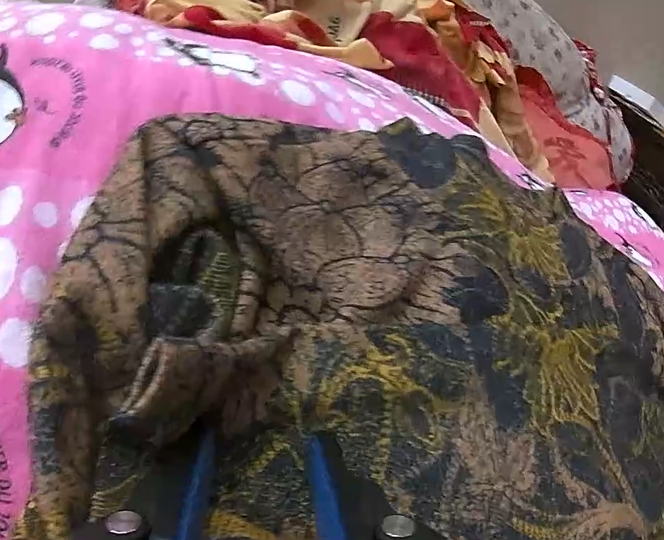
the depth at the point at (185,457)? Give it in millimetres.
92 mm
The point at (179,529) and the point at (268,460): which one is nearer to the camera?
the point at (179,529)
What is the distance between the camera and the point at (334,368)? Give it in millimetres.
122 mm
